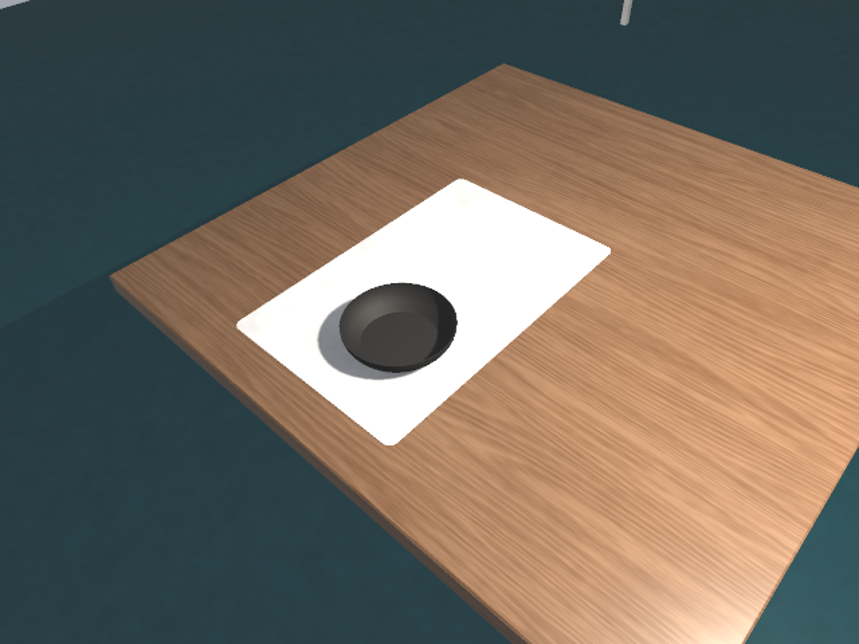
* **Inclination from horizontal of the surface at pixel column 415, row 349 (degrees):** 0°
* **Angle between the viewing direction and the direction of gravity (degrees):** 45°
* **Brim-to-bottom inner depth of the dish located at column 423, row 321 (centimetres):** 3 centimeters
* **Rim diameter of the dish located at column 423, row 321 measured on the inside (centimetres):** 13 centimeters
